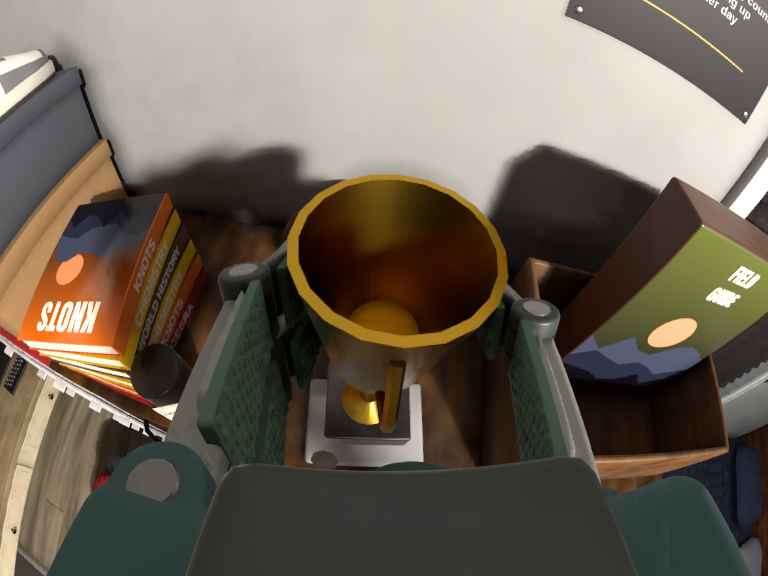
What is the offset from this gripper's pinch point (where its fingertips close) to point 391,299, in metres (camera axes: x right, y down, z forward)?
(0.000, 0.007, 0.020)

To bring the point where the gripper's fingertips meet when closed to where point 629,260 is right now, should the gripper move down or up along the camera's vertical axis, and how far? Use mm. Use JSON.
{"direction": "up", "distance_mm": 25}

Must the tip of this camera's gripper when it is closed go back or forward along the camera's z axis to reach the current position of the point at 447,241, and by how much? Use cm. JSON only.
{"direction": "back", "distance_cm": 1.9}

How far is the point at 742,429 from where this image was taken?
134.6 cm

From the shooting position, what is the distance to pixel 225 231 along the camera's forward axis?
0.512 meters

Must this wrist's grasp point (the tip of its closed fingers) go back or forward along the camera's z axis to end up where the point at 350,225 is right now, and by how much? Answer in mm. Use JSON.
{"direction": "back", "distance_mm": 20}

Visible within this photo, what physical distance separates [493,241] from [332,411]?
21.7cm

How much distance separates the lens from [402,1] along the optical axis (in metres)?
0.253

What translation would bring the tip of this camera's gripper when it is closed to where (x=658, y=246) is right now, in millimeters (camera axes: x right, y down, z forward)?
(221, -34, 44)

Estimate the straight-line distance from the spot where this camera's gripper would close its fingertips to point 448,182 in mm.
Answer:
299

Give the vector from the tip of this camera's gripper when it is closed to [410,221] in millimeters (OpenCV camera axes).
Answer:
(8, -31, -14)

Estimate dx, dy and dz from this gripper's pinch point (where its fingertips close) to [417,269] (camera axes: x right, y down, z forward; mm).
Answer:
(13, -9, 1)

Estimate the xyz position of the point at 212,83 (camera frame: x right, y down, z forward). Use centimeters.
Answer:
(-21.6, -25.8, 34.5)

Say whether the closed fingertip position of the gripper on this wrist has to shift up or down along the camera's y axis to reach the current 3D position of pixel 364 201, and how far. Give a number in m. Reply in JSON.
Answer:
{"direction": "up", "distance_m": 0.038}

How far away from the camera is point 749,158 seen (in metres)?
0.257

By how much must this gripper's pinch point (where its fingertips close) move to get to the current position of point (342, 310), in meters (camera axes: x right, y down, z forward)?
(-0.026, 0.012, 0.002)

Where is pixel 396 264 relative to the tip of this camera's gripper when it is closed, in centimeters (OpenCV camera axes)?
(0.2, -1.2, 0.3)

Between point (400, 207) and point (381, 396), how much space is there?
9.2 cm

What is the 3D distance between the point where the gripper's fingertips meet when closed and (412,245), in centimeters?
2.3

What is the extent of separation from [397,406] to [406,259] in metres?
0.079
